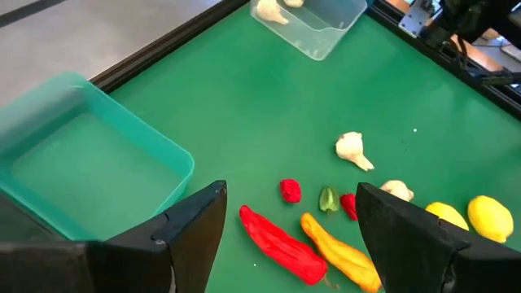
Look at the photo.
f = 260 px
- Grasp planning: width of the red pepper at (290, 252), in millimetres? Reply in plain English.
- The true width of the red pepper at (290, 252) is 32mm.
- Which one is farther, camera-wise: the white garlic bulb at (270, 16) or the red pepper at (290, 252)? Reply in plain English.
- Measured from the camera, the farther of the white garlic bulb at (270, 16) and the red pepper at (290, 252) is the white garlic bulb.
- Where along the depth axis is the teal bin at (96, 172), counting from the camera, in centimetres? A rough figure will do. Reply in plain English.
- The depth of the teal bin at (96, 172) is 31cm.
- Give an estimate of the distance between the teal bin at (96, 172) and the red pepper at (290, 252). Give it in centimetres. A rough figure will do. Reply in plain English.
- The estimated distance from the red pepper at (290, 252) to the teal bin at (96, 172) is 25cm.
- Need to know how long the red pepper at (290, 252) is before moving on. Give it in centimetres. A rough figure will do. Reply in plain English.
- The real-world length of the red pepper at (290, 252) comes to approximately 12cm.
